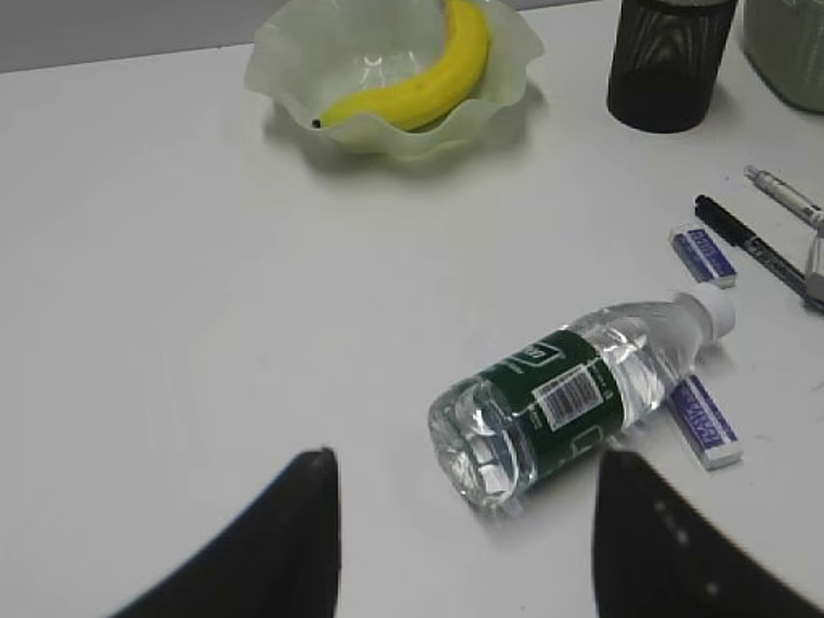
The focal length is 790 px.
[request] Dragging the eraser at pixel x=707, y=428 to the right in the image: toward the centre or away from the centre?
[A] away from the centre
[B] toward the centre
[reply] A
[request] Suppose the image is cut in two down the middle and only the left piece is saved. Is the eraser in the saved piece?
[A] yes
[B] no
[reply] B
